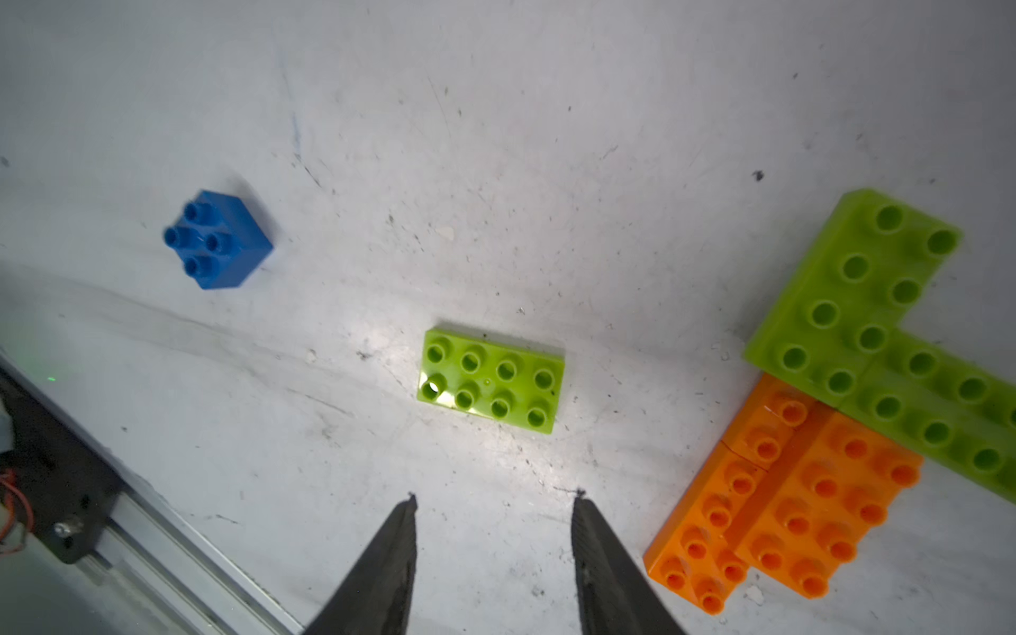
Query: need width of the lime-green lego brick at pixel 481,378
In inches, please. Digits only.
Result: 1.2
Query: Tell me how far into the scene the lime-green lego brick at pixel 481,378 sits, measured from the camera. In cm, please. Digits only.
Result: 15.5
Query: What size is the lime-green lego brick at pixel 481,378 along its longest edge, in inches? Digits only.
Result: 2.4
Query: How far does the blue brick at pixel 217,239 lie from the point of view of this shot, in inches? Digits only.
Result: 6.5
